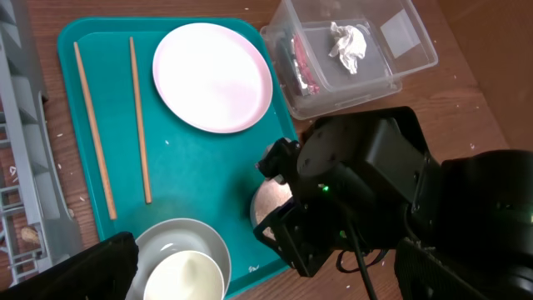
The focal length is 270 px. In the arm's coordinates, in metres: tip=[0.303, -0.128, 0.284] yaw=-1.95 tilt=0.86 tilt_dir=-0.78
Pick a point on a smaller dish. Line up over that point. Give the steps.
Smaller dish: pixel (186, 278)
Where the gripper would land: (172, 240)
Gap right in the picture ≈ 0.008 m
Gap up in the picture ≈ -0.036 m
Picture right, in the arm's axes = (cos(yaw), sin(yaw)) = (cos(-1.95), sin(-1.95)) = (-0.370, -0.929)
Picture up, in the arm's axes = (-sin(yaw), cos(yaw)) = (0.929, -0.370)
Move = gap right × picture right + gap up × picture up = 0.008 × (-0.370, -0.929) + (-0.036) × (0.929, -0.370) = (-0.036, 0.006) m
Target = tip + move = (0.303, -0.128) + (-0.036, 0.006) = (0.267, -0.122) m
Length of the move = √((-0.036)² + 0.006²) = 0.036 m
Lined up before the move (within 0.02 m)? 0.036 ≥ 0.02, so no
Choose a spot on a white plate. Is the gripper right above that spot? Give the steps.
White plate: pixel (211, 72)
Where the gripper would land: (172, 240)
Gap right in the picture ≈ 0.030 m
Gap up in the picture ≈ 0.254 m
Picture right, in the arm's axes = (cos(yaw), sin(yaw)) = (cos(-1.95), sin(-1.95)) = (-0.370, -0.929)
Picture up, in the arm's axes = (-sin(yaw), cos(yaw)) = (0.929, -0.370)
Move = gap right × picture right + gap up × picture up = 0.030 × (-0.370, -0.929) + 0.254 × (0.929, -0.370) = (0.225, -0.122) m
Target = tip + move = (0.303, -0.128) + (0.225, -0.122) = (0.528, -0.250) m
Length of the move = √(0.225² + (-0.122)²) = 0.256 m
Lined up (within 0.02 m)? 0.256 ≥ 0.02, so no
